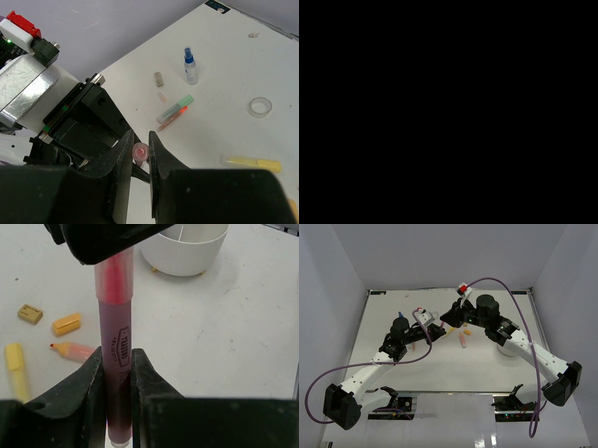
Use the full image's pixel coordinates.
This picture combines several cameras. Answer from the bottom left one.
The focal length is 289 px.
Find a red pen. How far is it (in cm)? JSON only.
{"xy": [116, 315], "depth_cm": 9.5}
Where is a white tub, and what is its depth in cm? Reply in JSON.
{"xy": [186, 253], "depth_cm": 46.2}
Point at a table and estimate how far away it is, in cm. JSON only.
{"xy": [239, 335], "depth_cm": 46.8}
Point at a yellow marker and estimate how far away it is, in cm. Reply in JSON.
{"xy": [16, 367], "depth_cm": 39.4}
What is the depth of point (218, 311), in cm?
49.2
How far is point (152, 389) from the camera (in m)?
0.090
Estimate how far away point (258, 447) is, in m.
0.031
